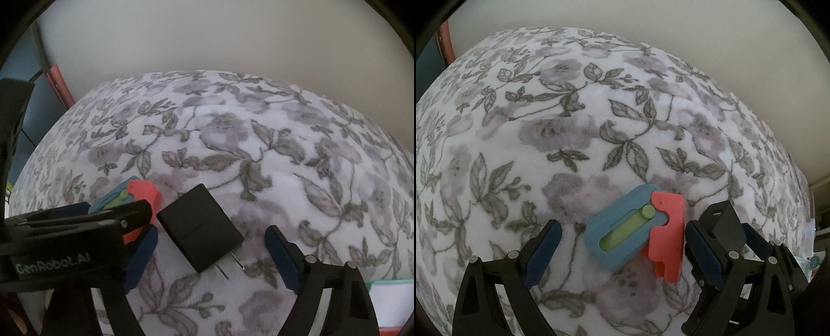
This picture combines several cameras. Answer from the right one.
A string stretched from the surface at (x=710, y=238) to the toy seen at (x=636, y=230) would measure 4.9 centimeters.
From where the picture was taken, the surface at (x=710, y=238) is about 8.1 centimeters away.
The toy seen at (x=636, y=230) appears at a camera distance of 10.3 centimeters.
Measured from the camera, the surface at (x=595, y=229) is 9.8 centimeters away.
distance from the blanket seen at (x=571, y=124) to the surface at (x=536, y=242) is roughly 10.1 centimeters
The camera sees the blanket seen at (x=571, y=124) at a depth of 13.2 centimeters.
The surface at (x=513, y=169) appears at a camera distance of 11.3 centimeters.
Measured in 3D, the distance from the surface at (x=595, y=229) to the surface at (x=554, y=276) is 5.2 centimeters.
